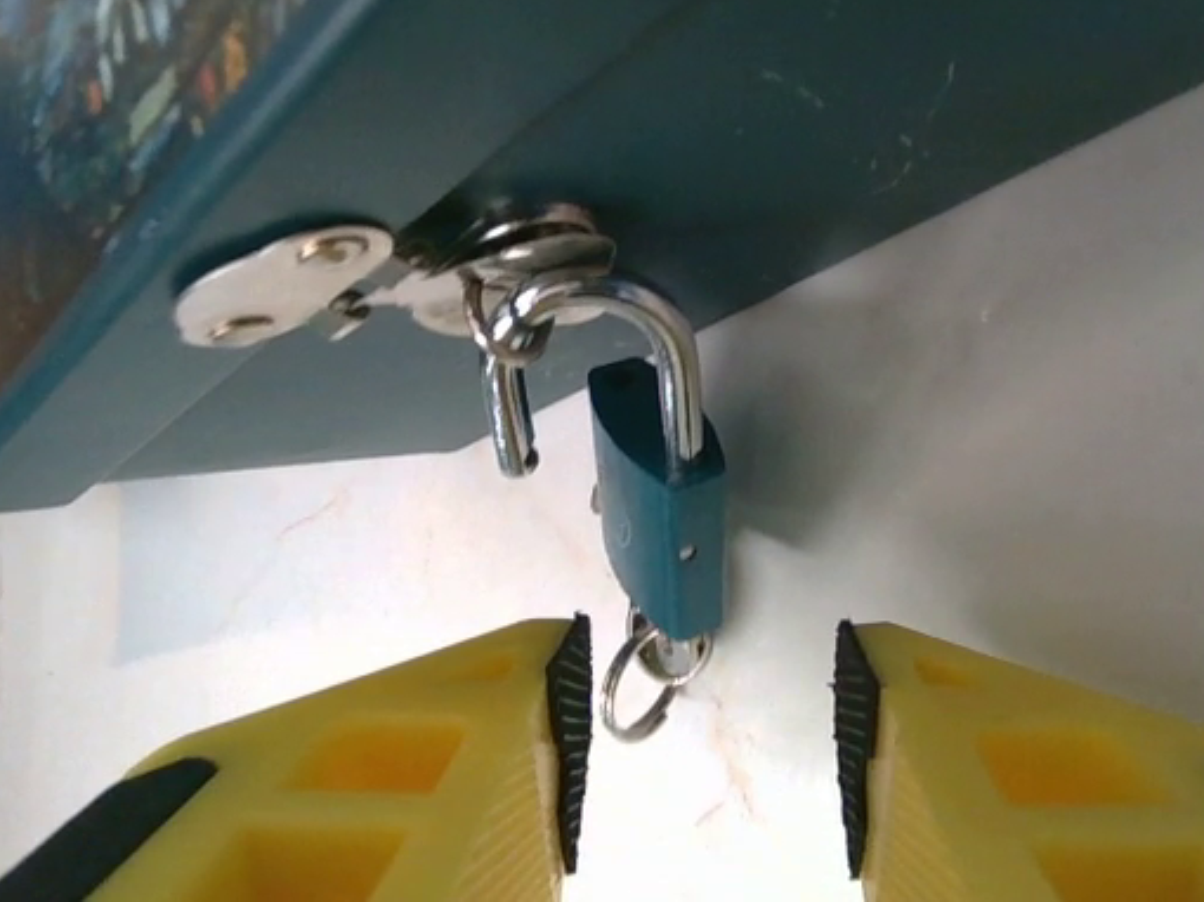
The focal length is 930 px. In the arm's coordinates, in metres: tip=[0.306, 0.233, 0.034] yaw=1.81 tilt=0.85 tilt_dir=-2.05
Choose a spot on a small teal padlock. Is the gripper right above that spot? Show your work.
Small teal padlock: pixel (664, 520)
Going straight down, the gripper lands at: (839, 623)
Offset right in the picture: about -0.008 m
Offset up in the picture: about 0.014 m
Picture right, in the arm's axes = (cos(yaw), sin(yaw)) = (cos(1.81), sin(1.81)) = (-0.237, 0.972)
Picture up, in the arm's axes = (-sin(yaw), cos(yaw)) = (-0.972, -0.237)
Move = offset right * picture right + offset up * picture up = -0.008 * (-0.237, 0.972) + 0.014 * (-0.972, -0.237) = (-0.012, -0.011) m
Target = tip + move = (0.306, 0.233) + (-0.012, -0.011) = (0.294, 0.222) m
Distance to move = sqrt((-0.012)^2 + (-0.011)^2) = 0.016 m
Lined up (within 0.02 m)? 0.016 < 0.02, so yes
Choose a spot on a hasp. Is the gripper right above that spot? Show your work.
Hasp: pixel (308, 286)
Going straight down, the gripper lands at: (839, 623)
Offset right in the picture: about -0.006 m
Offset up in the picture: about 0.036 m
Picture right, in the arm's axes = (cos(yaw), sin(yaw)) = (cos(1.81), sin(1.81)) = (-0.237, 0.972)
Picture up, in the arm's axes = (-sin(yaw), cos(yaw)) = (-0.972, -0.237)
Move = offset right * picture right + offset up * picture up = -0.006 * (-0.237, 0.972) + 0.036 * (-0.972, -0.237) = (-0.034, -0.014) m
Target = tip + move = (0.306, 0.233) + (-0.034, -0.014) = (0.272, 0.219) m
Distance to move = sqrt((-0.034)^2 + (-0.014)^2) = 0.037 m
Lined up (within 0.02 m)? 0.037 >= 0.02, so no
